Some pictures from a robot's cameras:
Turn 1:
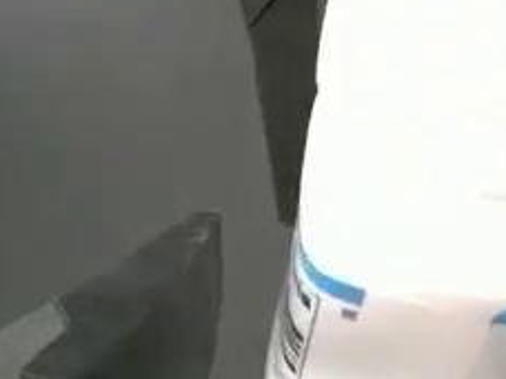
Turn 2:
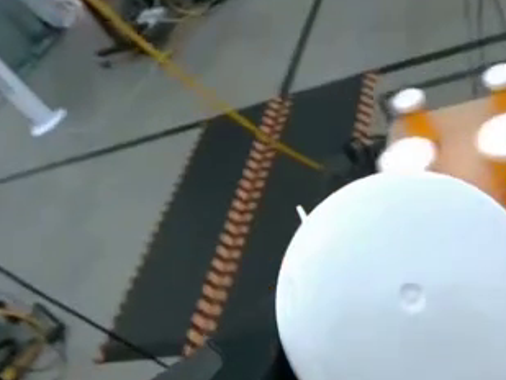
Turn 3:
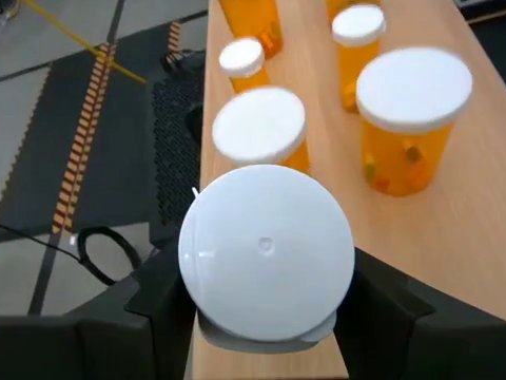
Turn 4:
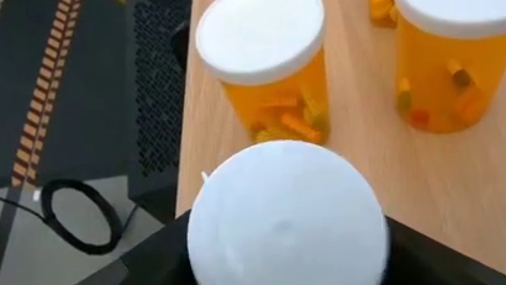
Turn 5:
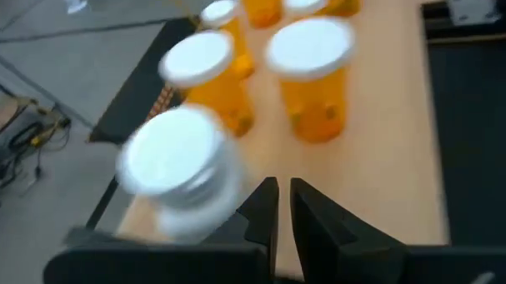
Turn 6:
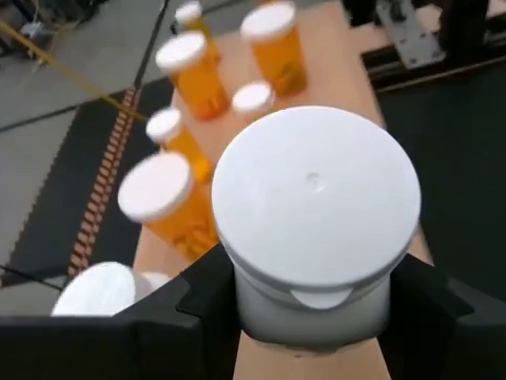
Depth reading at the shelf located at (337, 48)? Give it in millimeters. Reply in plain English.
Around 323 millimetres.

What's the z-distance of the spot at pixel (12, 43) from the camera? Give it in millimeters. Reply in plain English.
I'd estimate 3785 millimetres.

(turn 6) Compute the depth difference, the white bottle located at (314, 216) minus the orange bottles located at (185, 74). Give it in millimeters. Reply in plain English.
I'd say -227 millimetres.

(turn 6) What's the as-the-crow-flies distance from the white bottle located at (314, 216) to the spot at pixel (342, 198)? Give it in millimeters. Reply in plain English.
approx 7 millimetres

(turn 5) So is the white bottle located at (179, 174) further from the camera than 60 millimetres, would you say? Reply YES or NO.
YES

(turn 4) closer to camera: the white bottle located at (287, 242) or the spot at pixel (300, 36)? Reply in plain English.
Pretty sure it's the white bottle located at (287, 242).

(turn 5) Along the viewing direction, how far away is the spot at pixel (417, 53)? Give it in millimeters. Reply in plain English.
200 millimetres from the camera.

